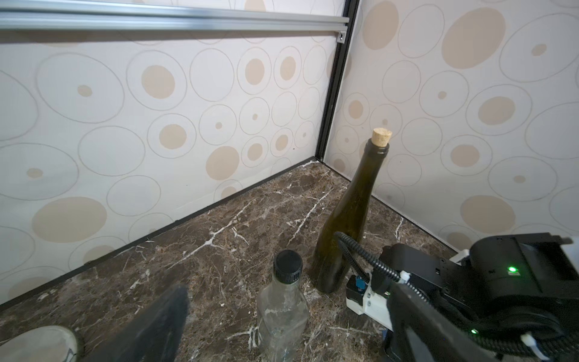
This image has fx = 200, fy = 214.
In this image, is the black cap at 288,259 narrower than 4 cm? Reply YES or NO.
YES
